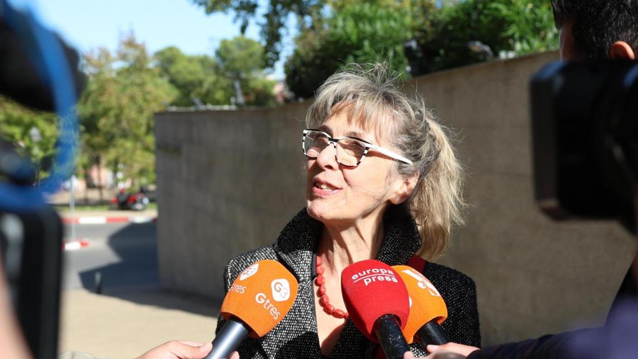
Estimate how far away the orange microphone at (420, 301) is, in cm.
205.7
